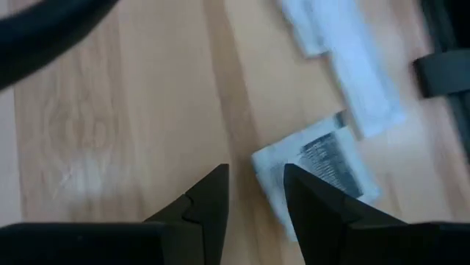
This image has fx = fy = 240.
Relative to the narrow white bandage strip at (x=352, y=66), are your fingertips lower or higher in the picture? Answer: Lower
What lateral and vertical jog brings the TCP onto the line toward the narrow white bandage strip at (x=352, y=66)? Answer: Right 5.9cm and up 4.5cm
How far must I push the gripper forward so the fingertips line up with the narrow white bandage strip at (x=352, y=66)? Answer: About 5.0cm
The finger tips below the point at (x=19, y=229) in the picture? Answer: No
